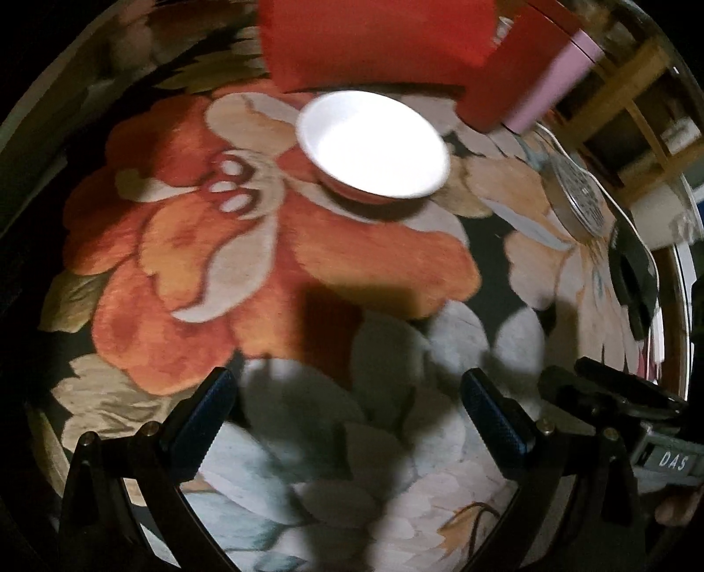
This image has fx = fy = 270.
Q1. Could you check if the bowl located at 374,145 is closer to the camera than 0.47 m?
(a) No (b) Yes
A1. (b)

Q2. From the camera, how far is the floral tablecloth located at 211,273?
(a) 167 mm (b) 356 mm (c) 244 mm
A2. (a)

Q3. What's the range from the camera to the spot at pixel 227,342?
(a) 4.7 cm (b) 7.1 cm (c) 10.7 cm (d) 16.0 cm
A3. (d)

